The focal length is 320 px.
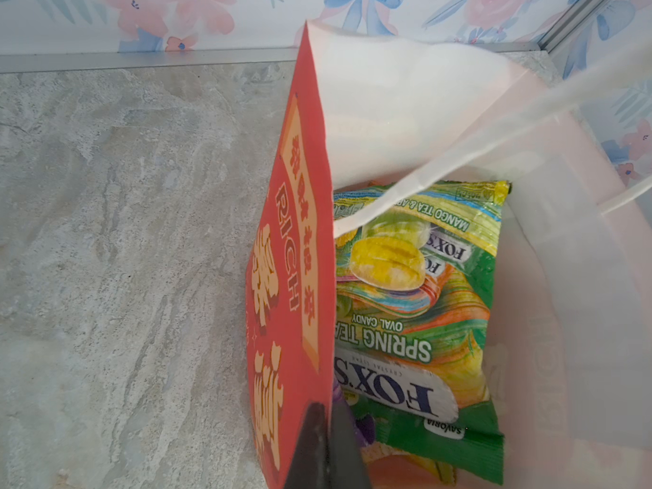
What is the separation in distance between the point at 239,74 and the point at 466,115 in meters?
0.351

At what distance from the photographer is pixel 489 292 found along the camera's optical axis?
0.172 m

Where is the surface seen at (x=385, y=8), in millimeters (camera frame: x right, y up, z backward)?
(94, 345, -488)

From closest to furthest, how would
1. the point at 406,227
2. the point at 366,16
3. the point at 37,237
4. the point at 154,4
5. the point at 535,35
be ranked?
the point at 406,227
the point at 37,237
the point at 154,4
the point at 366,16
the point at 535,35

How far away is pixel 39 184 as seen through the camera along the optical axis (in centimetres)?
31.8

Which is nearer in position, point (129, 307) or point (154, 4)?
point (129, 307)

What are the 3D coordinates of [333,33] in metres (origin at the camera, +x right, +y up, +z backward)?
(0.003, 0.073, -0.115)

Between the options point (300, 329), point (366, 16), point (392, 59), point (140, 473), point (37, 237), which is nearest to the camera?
point (300, 329)

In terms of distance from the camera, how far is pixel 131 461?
27.7cm

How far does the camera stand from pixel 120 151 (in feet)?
1.148

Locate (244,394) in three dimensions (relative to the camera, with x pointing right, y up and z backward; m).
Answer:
(-0.079, -0.135, -0.316)

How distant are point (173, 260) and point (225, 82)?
0.750 feet

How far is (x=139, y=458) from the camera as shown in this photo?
27.9cm

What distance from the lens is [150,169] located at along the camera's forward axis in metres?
0.354

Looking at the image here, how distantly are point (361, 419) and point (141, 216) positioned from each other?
283mm

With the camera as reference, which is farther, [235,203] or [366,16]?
[366,16]

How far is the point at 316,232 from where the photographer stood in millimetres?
89

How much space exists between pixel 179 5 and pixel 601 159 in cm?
44.6

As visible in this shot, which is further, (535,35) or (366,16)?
(535,35)

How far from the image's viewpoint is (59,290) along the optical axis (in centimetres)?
29.8

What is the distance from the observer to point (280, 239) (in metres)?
0.131

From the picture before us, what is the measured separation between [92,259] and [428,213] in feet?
1.023

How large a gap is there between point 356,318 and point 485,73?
148 mm
